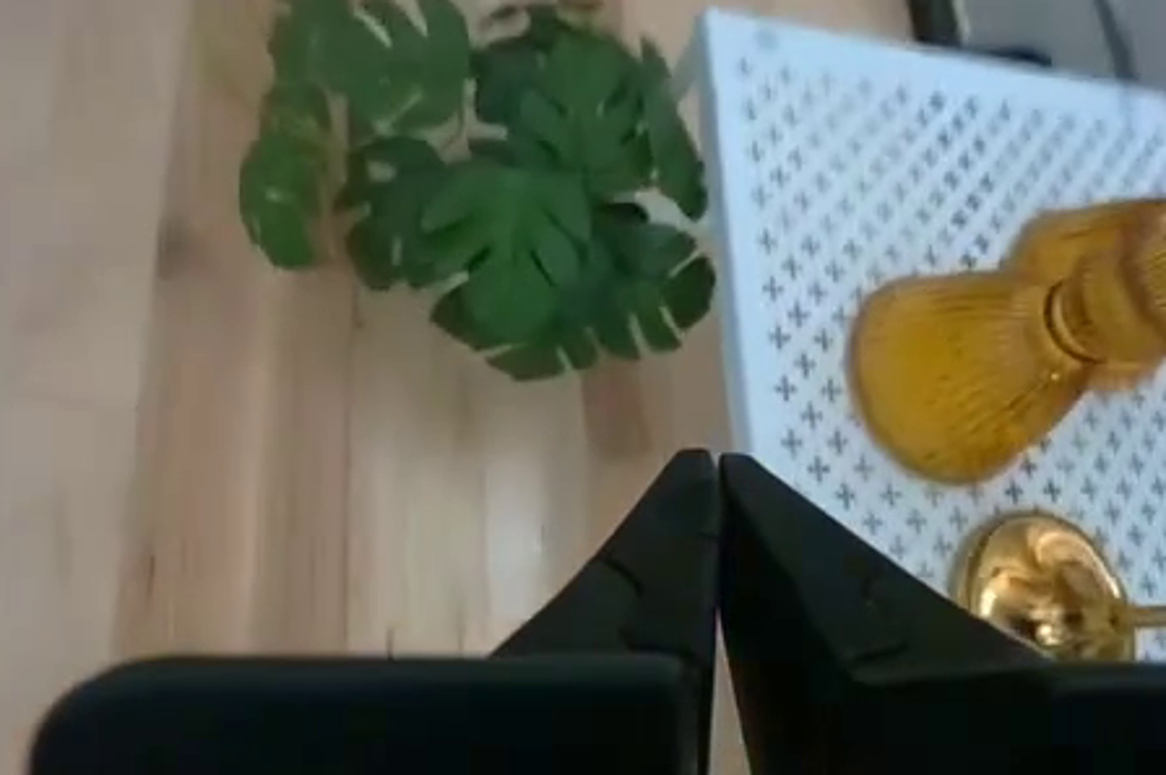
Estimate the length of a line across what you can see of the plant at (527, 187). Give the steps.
Actual span ≈ 14.9 cm
Opposite edges: (251, 149), (700, 211)
Apparent span = √((700 − 251)² + (211 − 149)²) = 453 px
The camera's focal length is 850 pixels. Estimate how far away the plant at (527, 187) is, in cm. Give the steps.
Depth = focal length × actual span ÷ apparent span = 850 × 14.9 ÷ 453 = 28.0 cm
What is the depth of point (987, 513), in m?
0.264
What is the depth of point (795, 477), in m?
0.245
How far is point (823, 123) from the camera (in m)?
0.291
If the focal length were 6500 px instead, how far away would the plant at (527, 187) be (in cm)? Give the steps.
Depth = focal length × actual span ÷ apparent span = 6500 × 14.9 ÷ 453 = 213.8 cm
